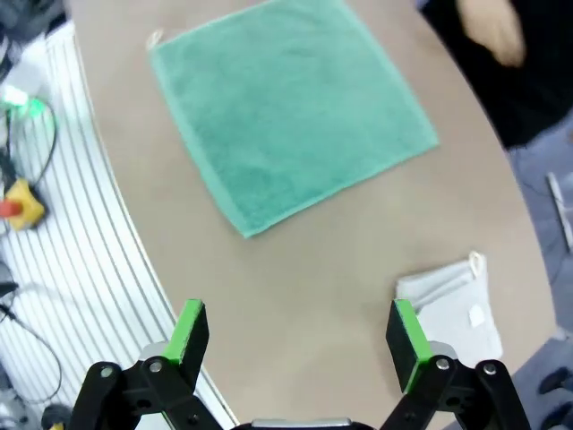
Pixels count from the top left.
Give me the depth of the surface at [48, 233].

Close to 526 millimetres.

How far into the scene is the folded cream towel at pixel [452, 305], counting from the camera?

I'd say 434 millimetres.

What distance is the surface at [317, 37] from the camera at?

About 459 millimetres from the camera.

